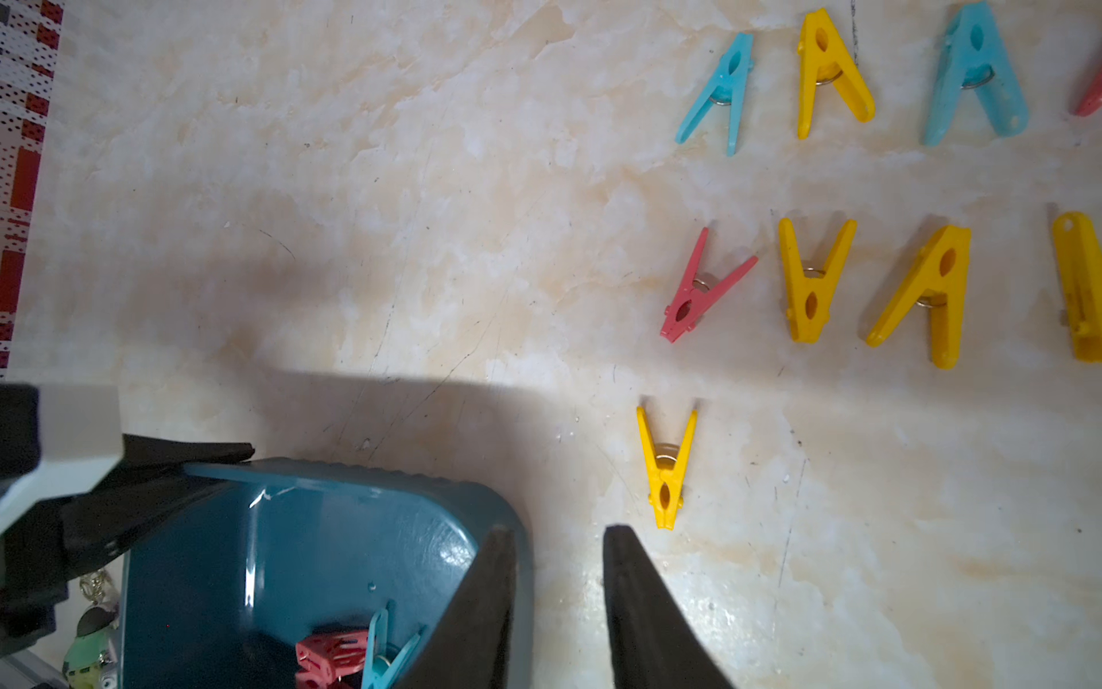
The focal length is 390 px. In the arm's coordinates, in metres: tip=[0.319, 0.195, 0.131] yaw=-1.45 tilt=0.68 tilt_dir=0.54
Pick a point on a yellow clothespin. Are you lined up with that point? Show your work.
Yellow clothespin: at (935, 283)
Spot straight below the gripper: (624, 473)
Error right in the picture ≈ 0.136 m
Error up in the picture ≈ 0.083 m
Picture right, in the arm's axes = (cos(yaw), sin(yaw)) = (cos(-1.45), sin(-1.45)) = (0.121, -0.993)
Picture up, in the arm's axes = (-sin(yaw), cos(yaw)) = (0.993, 0.121)
Move = error right * picture right + error up * picture up = 0.136 * (0.121, -0.993) + 0.083 * (0.993, 0.121) = (0.099, -0.125) m
New position = tip + move = (0.319, 0.195) + (0.099, -0.125) = (0.418, 0.070) m
Distance to move = sqrt(0.099^2 + (-0.125)^2) = 0.159 m
Lined up (within 0.02 m)? 0.159 >= 0.02, so no
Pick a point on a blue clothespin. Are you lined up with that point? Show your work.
Blue clothespin: at (973, 65)
Spot straight below the gripper: (624, 473)
Error right in the picture ≈ 0.156 m
Error up in the picture ≈ 0.171 m
Picture right, in the arm's axes = (cos(yaw), sin(yaw)) = (cos(-1.45), sin(-1.45)) = (0.121, -0.993)
Picture up, in the arm's axes = (-sin(yaw), cos(yaw)) = (0.993, 0.121)
Move = error right * picture right + error up * picture up = 0.156 * (0.121, -0.993) + 0.171 * (0.993, 0.121) = (0.189, -0.134) m
New position = tip + move = (0.319, 0.195) + (0.189, -0.134) = (0.508, 0.061) m
Distance to move = sqrt(0.189^2 + (-0.134)^2) = 0.232 m
Lined up (within 0.02 m)? 0.232 >= 0.02, so no
